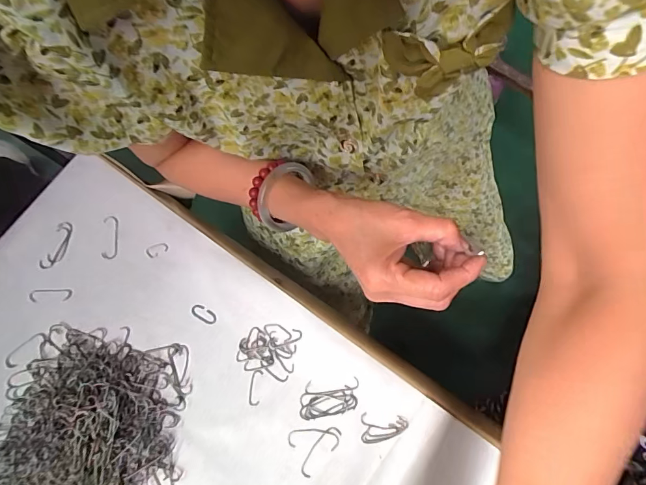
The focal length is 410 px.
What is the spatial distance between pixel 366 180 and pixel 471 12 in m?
0.259

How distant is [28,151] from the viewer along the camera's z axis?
4.130ft

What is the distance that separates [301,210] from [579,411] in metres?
0.227

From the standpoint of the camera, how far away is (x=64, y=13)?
0.202m

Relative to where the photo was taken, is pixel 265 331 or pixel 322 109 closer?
pixel 322 109

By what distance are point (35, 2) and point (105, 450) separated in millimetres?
370

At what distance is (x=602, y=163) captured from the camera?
18.4 cm

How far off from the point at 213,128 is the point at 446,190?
15.91 inches

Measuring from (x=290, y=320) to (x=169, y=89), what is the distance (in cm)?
25.0

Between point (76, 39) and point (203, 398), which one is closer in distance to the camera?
point (76, 39)

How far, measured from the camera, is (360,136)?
0.354 m

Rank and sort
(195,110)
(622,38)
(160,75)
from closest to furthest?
(622,38) < (160,75) < (195,110)

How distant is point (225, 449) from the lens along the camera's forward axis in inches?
16.08

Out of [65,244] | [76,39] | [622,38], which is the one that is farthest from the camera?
[65,244]

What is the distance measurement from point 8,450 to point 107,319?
0.479 ft

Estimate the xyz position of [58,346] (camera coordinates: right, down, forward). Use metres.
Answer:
(-0.278, 0.109, 0.433)

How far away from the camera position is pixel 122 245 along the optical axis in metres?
0.459

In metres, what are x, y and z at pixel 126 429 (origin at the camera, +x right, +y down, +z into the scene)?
(-0.188, 0.179, 0.393)

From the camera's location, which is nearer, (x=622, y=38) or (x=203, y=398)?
(x=622, y=38)

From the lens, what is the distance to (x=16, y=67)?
0.740 feet

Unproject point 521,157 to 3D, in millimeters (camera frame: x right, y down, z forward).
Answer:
(519, -222, 1077)

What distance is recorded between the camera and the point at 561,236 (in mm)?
227

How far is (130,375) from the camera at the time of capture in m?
0.414
